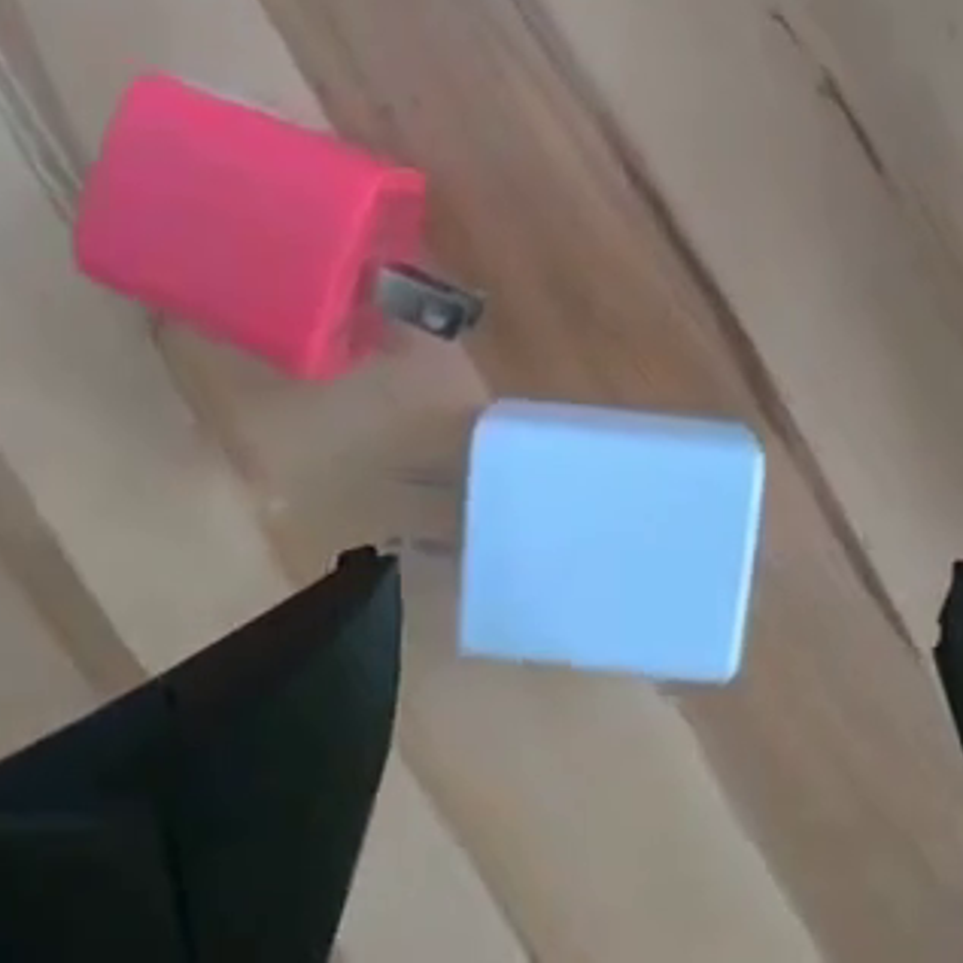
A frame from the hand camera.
Operator: To widen the gap between the pink cube at 247,229 and the white cube at 612,539 by moving only the pink cube at 247,229, should it be shoved right or left in the image?
Robot: left
Operator: Suppose a half-photo thumbnail must include the pink cube at 247,229. Which half, left or right, should it show?
Robot: left
